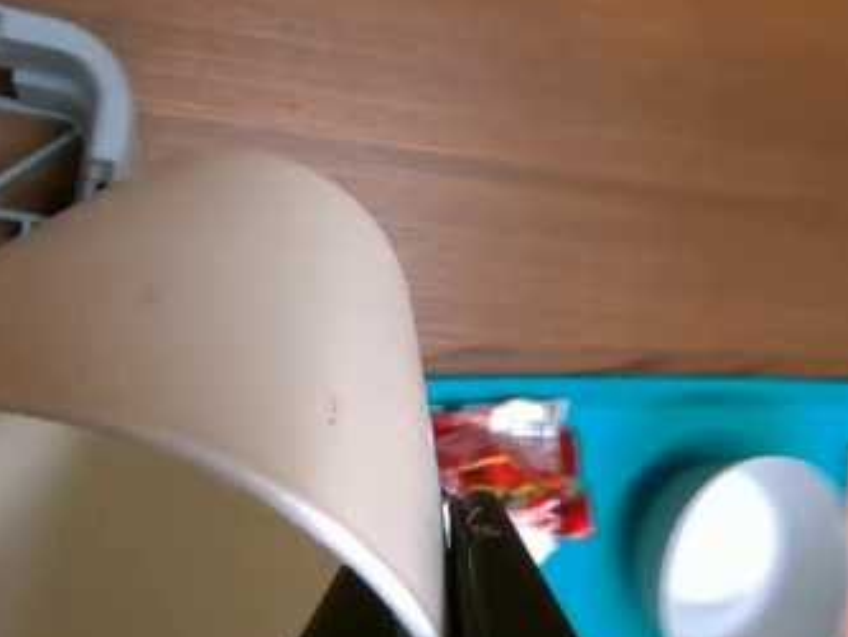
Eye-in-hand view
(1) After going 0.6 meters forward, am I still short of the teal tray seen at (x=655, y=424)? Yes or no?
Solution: no
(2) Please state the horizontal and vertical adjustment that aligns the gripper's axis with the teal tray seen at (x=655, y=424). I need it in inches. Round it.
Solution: 5 right / 8 down
